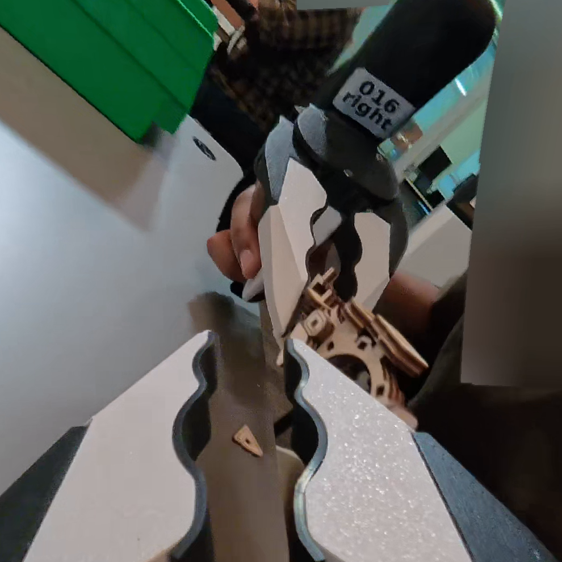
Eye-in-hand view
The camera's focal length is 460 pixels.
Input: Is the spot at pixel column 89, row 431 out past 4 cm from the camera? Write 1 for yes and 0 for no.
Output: 1
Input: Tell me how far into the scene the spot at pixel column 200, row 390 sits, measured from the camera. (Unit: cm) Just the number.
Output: 10.1
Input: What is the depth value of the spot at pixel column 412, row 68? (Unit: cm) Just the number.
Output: 26.8
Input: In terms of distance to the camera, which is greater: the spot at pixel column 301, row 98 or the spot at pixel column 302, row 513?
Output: spot at pixel column 301, row 98
